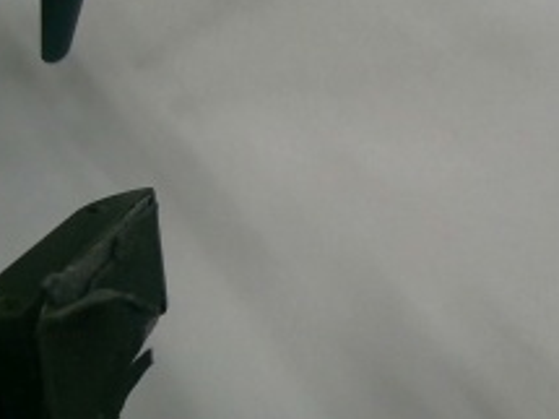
**Question:** Is pixel x=547, y=108 or pixel x=84, y=123 the nearer one?
[A] pixel x=547, y=108
[B] pixel x=84, y=123
**Answer:** A

**Question:** Depth order question: does pixel x=380, y=147 come after pixel x=102, y=35 going away from the camera?
[A] No
[B] Yes
**Answer:** A

**Question:** What is the distance between pixel x=198, y=316 and pixel x=380, y=147, measured point to point?
[A] 4.4 cm
[B] 8.8 cm
**Answer:** B

**Question:** For pixel x=474, y=94 and pixel x=269, y=3, whose distance to the camera is larger?
[A] pixel x=269, y=3
[B] pixel x=474, y=94
**Answer:** A

**Question:** Not the pixel distance, the real one: how far is pixel x=84, y=123 from pixel x=474, y=94?
[A] 26.2 cm
[B] 15.8 cm
[C] 43.5 cm
**Answer:** B

**Question:** Any idea how far pixel x=547, y=108 is from pixel x=102, y=35?
[A] 32.9 cm
[B] 55.5 cm
[C] 11.6 cm
[D] 19.5 cm
**Answer:** D

